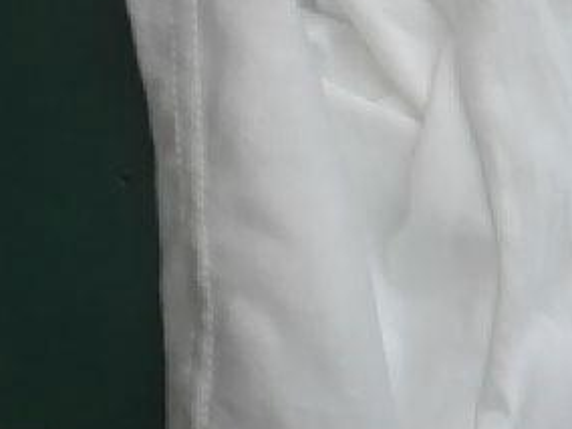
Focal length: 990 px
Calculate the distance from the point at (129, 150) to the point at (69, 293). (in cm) 4 cm
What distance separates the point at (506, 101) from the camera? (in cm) 24 cm
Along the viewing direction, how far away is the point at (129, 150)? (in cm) 24 cm
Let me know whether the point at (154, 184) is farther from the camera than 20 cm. Yes
